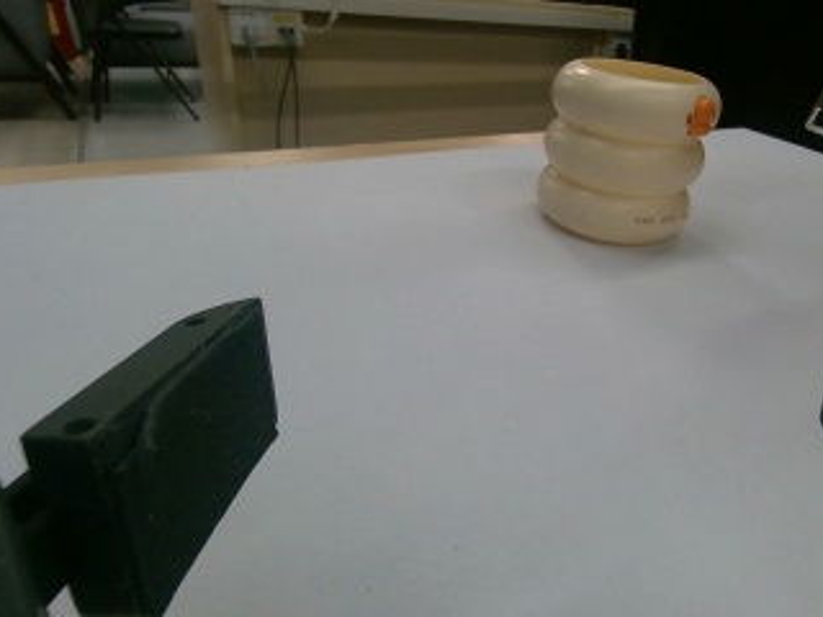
A grasp on the cup requires a jaw opening of about 9.5 centimeters.
